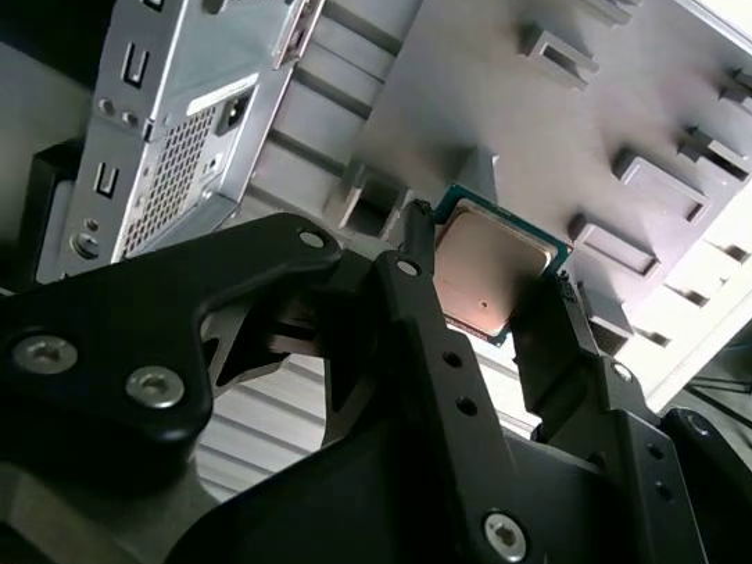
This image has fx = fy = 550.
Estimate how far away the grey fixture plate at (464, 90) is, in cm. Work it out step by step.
Physical size ≈ 21.4 cm
Opposite edges: (413, 24), (731, 197)
Apparent size = √((731 - 413)² + (197 - 24)²) = 362 px
Depth = focal length · physical size / apparent size = 550 · 21.4 / 362 = 32.5 cm
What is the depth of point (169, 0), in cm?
14.2
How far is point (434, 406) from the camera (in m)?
0.077
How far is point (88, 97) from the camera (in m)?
0.170
